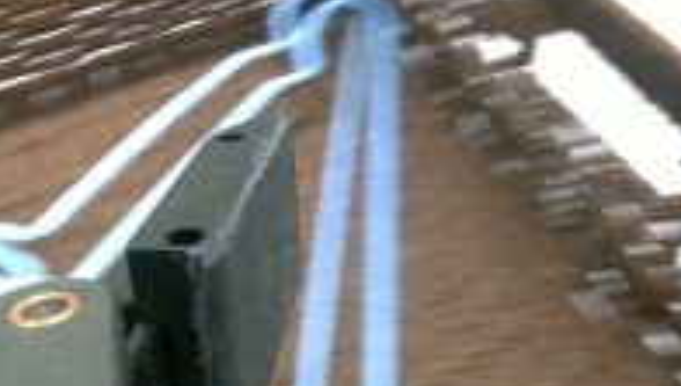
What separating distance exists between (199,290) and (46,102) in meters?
0.30

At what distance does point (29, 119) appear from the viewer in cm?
34.8

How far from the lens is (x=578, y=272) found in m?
0.29

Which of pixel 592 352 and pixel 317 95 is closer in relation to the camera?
pixel 592 352

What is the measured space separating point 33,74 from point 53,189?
6.0 centimetres

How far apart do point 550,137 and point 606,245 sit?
4.6 cm

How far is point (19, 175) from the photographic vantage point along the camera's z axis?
32.8 centimetres

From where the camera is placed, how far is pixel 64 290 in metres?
0.08

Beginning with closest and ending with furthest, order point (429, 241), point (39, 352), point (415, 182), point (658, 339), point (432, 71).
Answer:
point (39, 352) < point (658, 339) < point (429, 241) < point (415, 182) < point (432, 71)

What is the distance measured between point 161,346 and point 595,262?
0.763 ft

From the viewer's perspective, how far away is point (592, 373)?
0.865ft

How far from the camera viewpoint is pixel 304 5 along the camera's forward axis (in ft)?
1.29

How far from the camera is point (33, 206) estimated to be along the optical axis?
31.7 centimetres

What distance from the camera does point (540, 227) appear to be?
1.007 ft

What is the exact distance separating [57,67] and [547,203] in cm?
22.3

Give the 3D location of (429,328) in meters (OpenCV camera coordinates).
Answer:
(0.033, 0.051, 0.278)

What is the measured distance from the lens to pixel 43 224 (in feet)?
1.02

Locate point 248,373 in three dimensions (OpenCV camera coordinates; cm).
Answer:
(-1.1, 2.2, 9.2)

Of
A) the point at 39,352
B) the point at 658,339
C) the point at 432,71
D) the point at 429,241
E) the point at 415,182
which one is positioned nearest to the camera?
the point at 39,352

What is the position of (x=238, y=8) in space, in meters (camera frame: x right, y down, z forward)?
(-0.048, -0.090, 0.387)

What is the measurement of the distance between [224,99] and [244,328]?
10.89 inches

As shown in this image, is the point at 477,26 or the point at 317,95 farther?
the point at 317,95

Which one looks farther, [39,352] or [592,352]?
[592,352]
